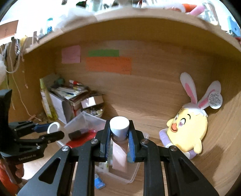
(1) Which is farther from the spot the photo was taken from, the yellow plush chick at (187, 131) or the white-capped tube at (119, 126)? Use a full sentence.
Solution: Measured from the camera, the farther of the yellow plush chick at (187, 131) and the white-capped tube at (119, 126) is the yellow plush chick.
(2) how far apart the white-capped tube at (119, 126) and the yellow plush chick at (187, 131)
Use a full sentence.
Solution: In the real scene, the white-capped tube at (119, 126) and the yellow plush chick at (187, 131) are separated by 22.1 cm, point to point.
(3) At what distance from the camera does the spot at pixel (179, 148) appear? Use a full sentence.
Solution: The picture puts the spot at pixel (179, 148) at a depth of 20.4 cm.
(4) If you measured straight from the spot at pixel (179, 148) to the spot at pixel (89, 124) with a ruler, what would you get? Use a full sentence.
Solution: Measured point to point, the spot at pixel (179, 148) and the spot at pixel (89, 124) are 34.0 cm apart.
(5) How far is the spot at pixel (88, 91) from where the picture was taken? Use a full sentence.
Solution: The depth of the spot at pixel (88, 91) is 42.3 cm.
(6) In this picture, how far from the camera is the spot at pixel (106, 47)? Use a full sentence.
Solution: From the viewpoint of this photo, the spot at pixel (106, 47) is 32.5 cm away.
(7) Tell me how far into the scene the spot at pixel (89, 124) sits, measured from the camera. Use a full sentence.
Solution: Along the camera's viewing axis, the spot at pixel (89, 124) is 36.5 cm out.
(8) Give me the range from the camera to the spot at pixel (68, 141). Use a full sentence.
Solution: The depth at the spot at pixel (68, 141) is 26.5 cm.
